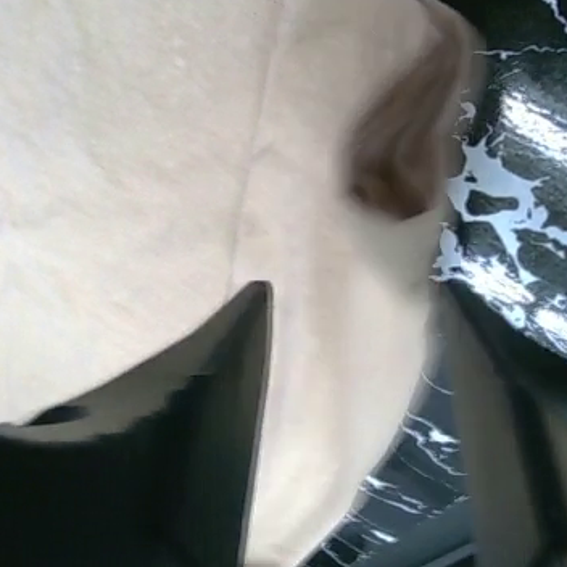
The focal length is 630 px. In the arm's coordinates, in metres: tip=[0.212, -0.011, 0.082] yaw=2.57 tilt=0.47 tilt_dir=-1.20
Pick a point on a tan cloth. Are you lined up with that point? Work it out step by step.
Tan cloth: pixel (105, 95)
Spot straight below the gripper: (439, 165)
Gap right in the image ≈ -0.129 m
Gap up in the image ≈ 0.005 m
Image right, in the arm's axes = (cos(yaw), sin(yaw)) = (cos(2.57), sin(2.57)) = (-0.841, 0.541)
Image up, in the arm's axes = (-sin(yaw), cos(yaw)) = (-0.541, -0.841)
Move = gap right × image right + gap up × image up = -0.129 × (-0.841, 0.541) + 0.005 × (-0.541, -0.841) = (0.106, -0.074) m
New position = tip + move = (0.212, -0.011) + (0.106, -0.074) = (0.318, -0.085) m
Distance to move = √(0.106² + (-0.074)²) = 0.129 m
Lined up (within 0.02 m)? 0.129 ≥ 0.02, so no
